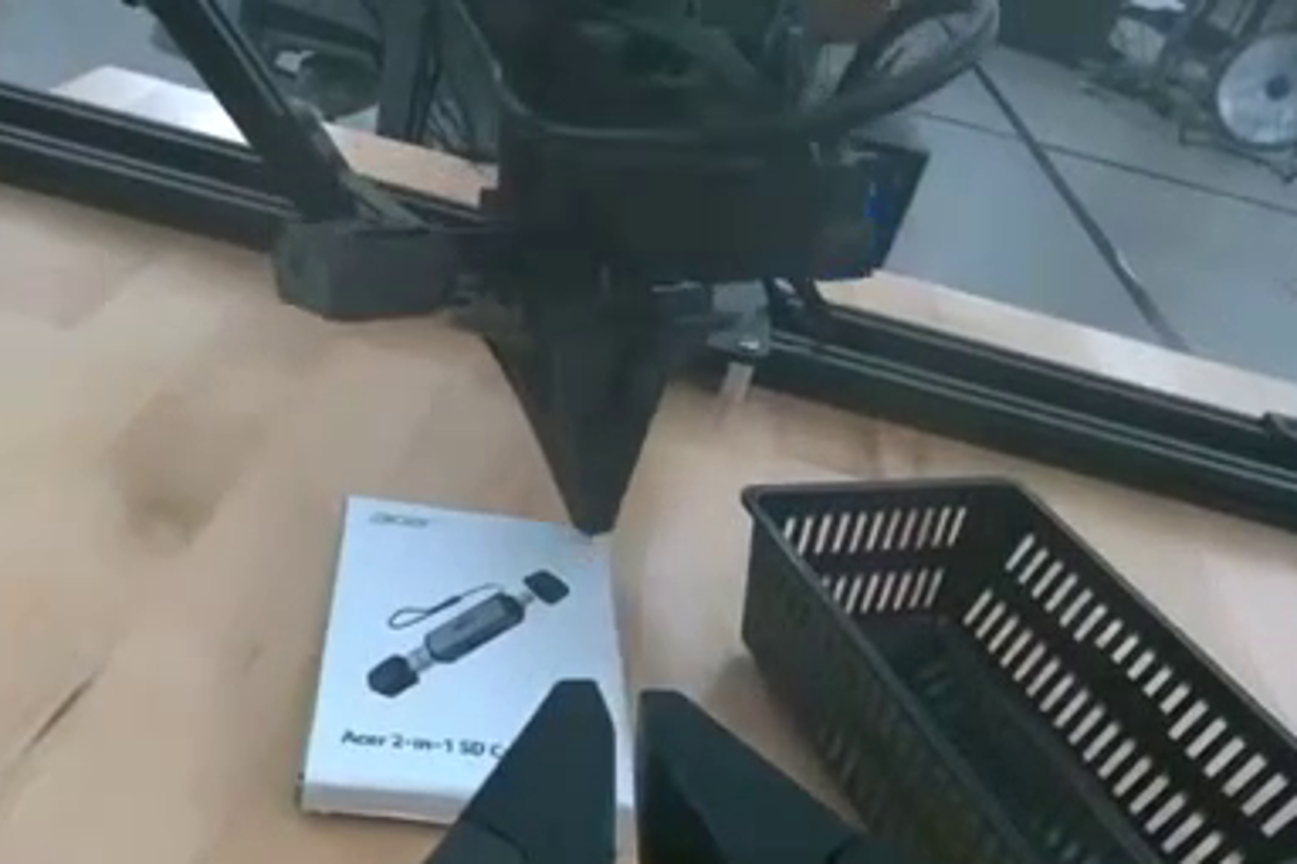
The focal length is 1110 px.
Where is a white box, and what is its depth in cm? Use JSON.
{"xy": [452, 577], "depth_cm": 33.1}
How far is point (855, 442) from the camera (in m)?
0.488
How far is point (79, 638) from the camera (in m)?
0.304
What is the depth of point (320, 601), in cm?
33.6
